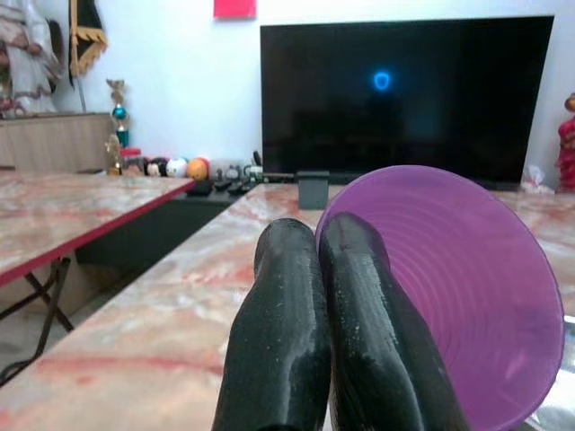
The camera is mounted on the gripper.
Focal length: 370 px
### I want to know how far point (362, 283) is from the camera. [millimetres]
68

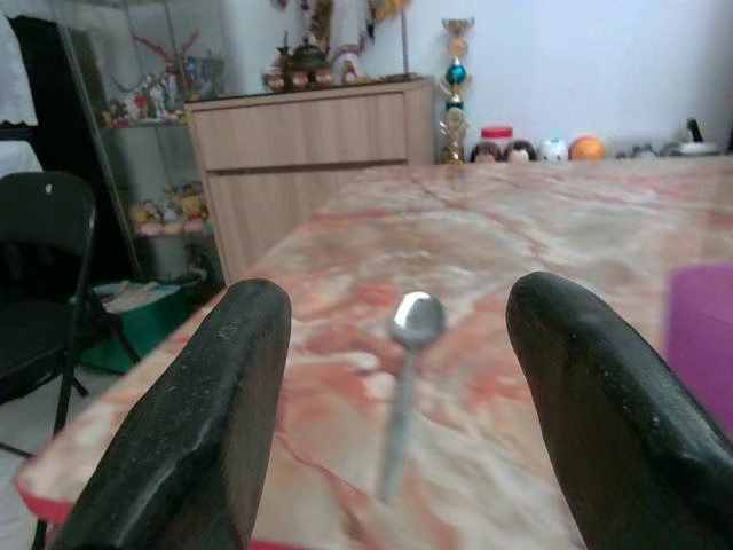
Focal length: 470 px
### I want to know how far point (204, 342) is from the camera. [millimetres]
73

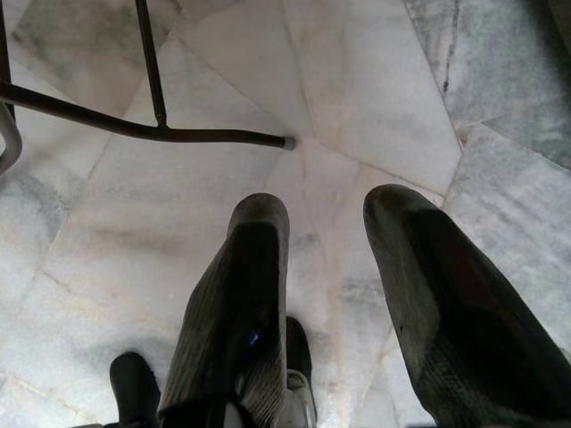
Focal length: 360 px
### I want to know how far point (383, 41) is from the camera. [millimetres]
729

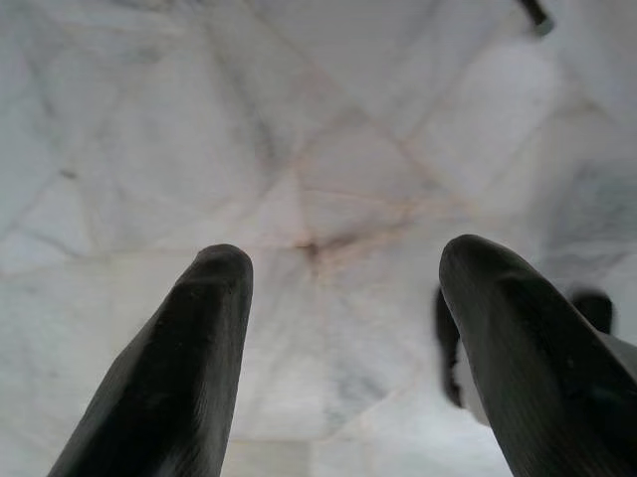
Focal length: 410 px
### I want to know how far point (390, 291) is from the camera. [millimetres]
643

